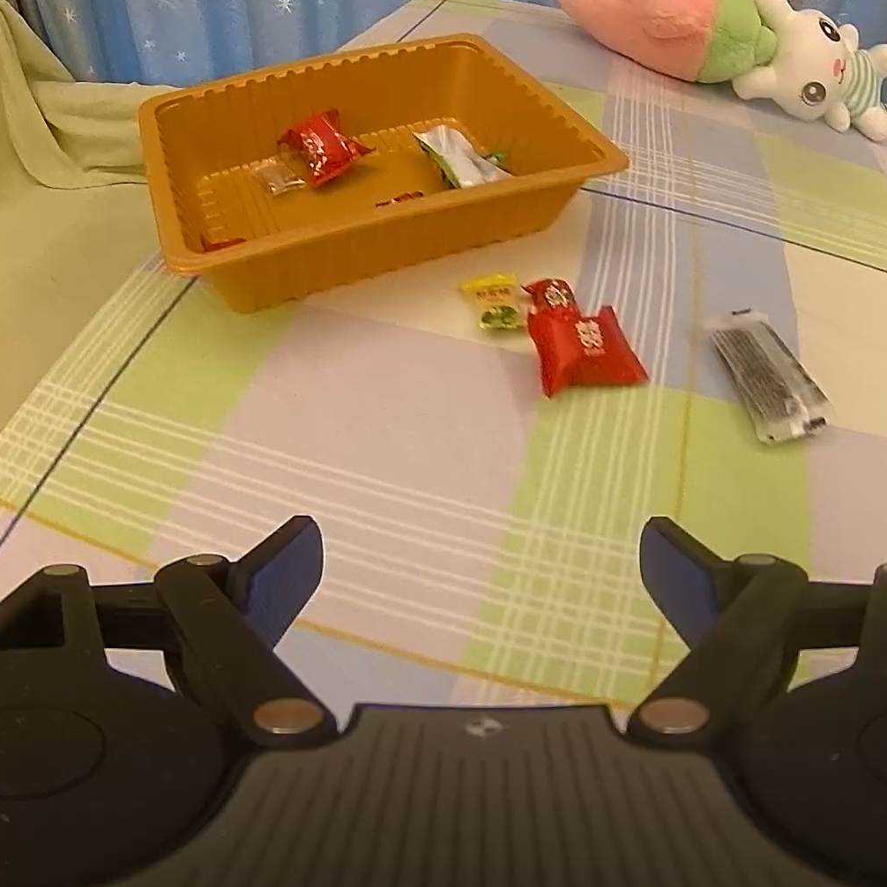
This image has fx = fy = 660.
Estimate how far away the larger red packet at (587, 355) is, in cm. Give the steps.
True size ≈ 3.7 cm
Edge pixels: (582, 314), (592, 385)
Apparent size = √((592 - 582)² + (385 - 314)²) = 72 px
Depth = focal length · true size / apparent size = 660 · 3.7 / 72 = 33.9 cm
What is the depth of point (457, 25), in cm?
67.9
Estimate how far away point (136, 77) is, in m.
1.028
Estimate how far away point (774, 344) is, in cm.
34.7
